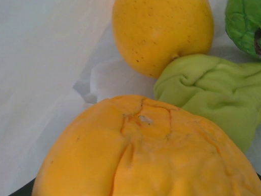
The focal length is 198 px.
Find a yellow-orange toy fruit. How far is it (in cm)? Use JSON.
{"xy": [147, 157], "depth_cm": 6.9}
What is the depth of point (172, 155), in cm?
7.0
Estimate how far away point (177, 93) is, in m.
0.115
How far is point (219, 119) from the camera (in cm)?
10.3
